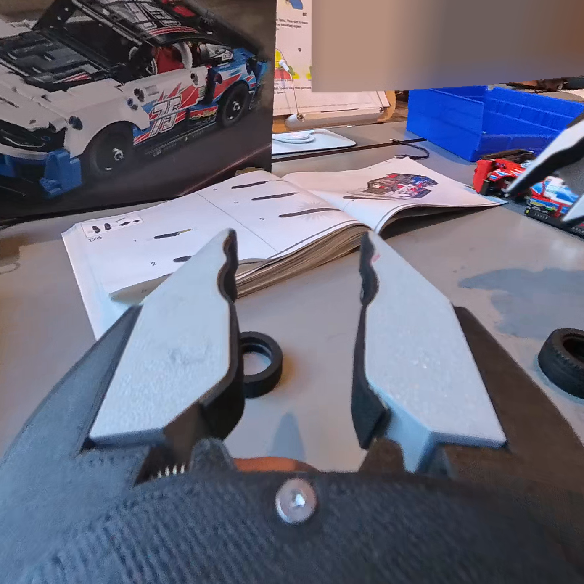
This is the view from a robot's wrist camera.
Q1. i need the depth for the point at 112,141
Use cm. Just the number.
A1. 36.3

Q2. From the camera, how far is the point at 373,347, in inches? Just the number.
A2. 3.2

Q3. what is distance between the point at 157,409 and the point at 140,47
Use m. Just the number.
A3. 0.394

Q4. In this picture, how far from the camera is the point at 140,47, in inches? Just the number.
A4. 12.8

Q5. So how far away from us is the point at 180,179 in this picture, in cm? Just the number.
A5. 42.2

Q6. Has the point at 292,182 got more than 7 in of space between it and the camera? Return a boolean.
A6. True

